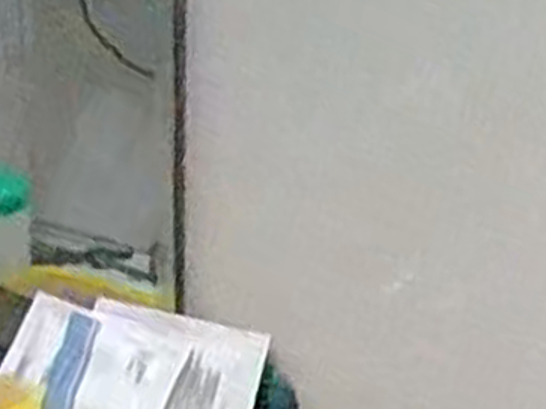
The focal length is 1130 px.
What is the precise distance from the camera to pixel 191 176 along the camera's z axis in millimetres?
460

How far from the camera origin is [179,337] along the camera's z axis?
1.526ft

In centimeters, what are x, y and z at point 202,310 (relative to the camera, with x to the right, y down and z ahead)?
(-3.0, 4.4, 47.2)

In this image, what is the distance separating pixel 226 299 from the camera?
1.532 feet

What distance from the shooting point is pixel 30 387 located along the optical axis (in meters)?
0.490

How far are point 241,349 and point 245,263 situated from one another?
1.39 inches

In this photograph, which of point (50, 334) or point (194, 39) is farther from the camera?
point (50, 334)

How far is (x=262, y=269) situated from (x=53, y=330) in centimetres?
10.2

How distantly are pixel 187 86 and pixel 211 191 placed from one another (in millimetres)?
44

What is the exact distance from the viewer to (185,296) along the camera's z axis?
473 mm

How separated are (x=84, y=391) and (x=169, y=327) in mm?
47

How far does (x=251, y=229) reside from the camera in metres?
0.463

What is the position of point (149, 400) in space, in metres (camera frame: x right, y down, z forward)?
(-0.050, 0.080, 0.462)

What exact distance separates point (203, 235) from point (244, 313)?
0.119 ft

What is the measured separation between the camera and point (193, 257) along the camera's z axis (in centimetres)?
46.9

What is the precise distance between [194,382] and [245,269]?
5.0 cm

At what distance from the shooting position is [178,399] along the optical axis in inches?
18.13

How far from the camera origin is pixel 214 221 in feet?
1.521
